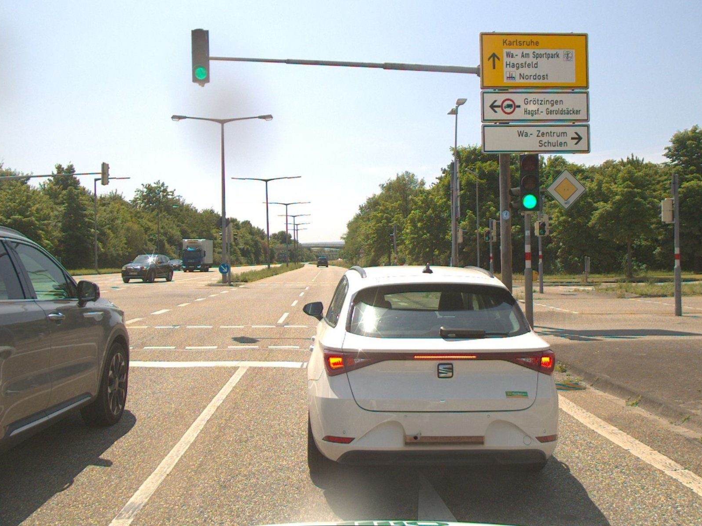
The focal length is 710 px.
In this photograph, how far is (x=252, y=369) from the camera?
9757 mm

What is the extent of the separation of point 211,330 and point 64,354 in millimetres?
9885

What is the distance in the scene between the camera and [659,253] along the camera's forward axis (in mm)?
56170

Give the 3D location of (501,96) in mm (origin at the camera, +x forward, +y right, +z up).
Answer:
(16397, 3489, 3683)

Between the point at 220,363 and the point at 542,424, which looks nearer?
the point at 542,424

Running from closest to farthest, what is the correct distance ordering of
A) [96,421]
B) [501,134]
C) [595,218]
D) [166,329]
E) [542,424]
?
1. [542,424]
2. [96,421]
3. [166,329]
4. [501,134]
5. [595,218]

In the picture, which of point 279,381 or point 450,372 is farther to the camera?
point 279,381

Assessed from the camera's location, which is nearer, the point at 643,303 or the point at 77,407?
the point at 77,407

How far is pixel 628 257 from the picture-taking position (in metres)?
57.5

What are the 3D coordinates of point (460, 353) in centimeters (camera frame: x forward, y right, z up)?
(427, 66, -52)

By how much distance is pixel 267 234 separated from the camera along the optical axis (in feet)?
228

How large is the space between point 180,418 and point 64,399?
63.7 inches

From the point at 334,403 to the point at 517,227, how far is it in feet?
181

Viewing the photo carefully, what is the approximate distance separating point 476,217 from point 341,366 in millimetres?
46433

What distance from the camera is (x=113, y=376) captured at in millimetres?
6449

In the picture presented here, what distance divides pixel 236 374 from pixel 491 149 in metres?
9.38

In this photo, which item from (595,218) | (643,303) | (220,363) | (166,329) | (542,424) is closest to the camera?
(542,424)

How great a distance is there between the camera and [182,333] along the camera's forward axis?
1439 cm

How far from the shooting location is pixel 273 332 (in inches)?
583

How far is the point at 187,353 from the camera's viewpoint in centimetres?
1153

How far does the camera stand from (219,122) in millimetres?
39865

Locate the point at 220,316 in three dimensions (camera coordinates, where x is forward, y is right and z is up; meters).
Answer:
(18.58, -3.42, -1.33)

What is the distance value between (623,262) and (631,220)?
12225 mm
